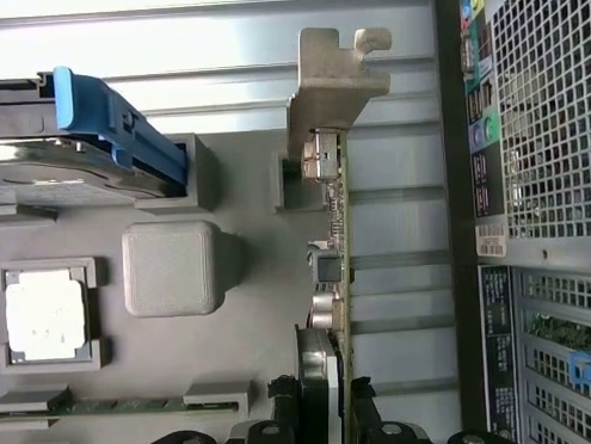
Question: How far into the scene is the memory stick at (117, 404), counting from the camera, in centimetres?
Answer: Around 26.8 centimetres.

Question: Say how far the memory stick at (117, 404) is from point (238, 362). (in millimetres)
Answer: Close to 73 millimetres.

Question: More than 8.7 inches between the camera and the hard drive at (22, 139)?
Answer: no

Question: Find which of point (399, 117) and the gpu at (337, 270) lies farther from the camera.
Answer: That's point (399, 117).

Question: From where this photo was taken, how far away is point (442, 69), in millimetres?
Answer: That's 275 millimetres.

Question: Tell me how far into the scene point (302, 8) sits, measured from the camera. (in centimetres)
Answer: 29.5 centimetres, roughly.

